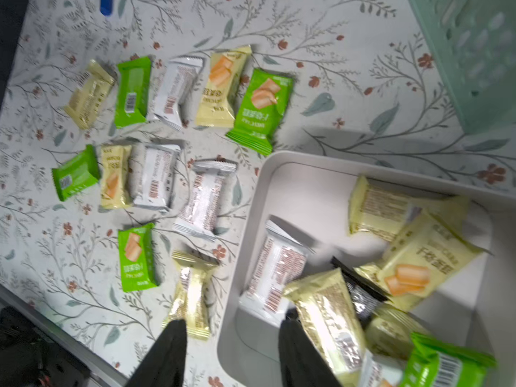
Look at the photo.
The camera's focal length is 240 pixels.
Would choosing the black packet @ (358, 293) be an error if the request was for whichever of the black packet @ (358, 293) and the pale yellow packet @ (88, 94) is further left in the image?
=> Yes.
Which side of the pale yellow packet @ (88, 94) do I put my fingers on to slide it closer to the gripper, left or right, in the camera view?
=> Left.
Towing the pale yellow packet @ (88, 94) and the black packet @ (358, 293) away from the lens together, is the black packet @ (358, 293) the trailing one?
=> Yes.
